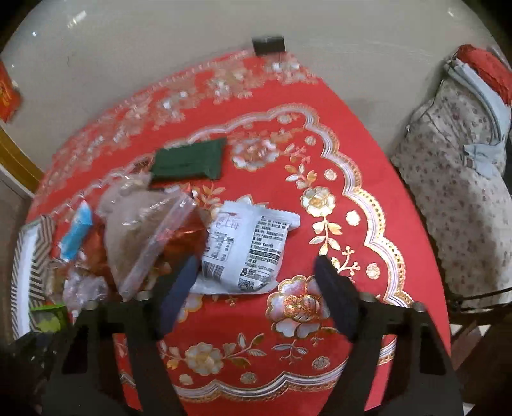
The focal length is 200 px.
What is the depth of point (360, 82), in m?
0.499
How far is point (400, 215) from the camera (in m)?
0.133
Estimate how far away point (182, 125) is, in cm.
24.3
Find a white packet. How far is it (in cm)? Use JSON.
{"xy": [246, 250], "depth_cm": 12.4}
